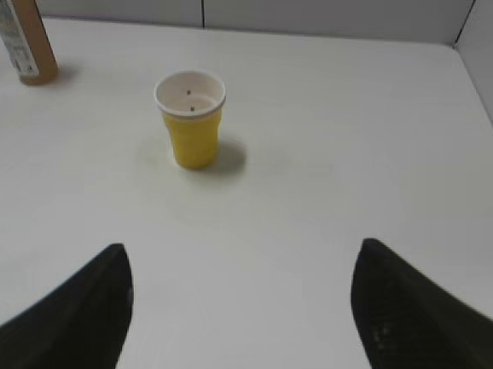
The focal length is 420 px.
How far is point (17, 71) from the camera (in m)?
0.534
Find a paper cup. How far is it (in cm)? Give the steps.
Pixel: (191, 129)
Opposite edges: (190, 70), (190, 169)
Size in pixels = 169 - 70 = 99 px
True size ≈ 10.3 cm
Depth = focal length · true size / size in pixels = 420 · 10.3 / 99 = 43.7 cm
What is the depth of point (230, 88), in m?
0.555
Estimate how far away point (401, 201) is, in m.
0.436
